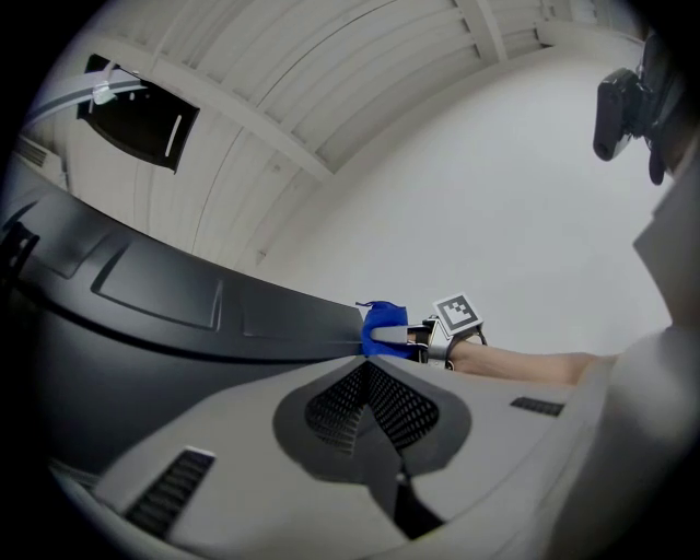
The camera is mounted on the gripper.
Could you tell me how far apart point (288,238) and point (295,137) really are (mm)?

762 mm.

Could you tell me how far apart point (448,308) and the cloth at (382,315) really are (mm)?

120 mm.

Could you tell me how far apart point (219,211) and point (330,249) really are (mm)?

1219 mm.

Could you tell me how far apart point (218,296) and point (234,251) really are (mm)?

1855 mm.

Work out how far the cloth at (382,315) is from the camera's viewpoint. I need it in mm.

305 mm.

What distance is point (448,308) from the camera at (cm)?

23.9 cm.

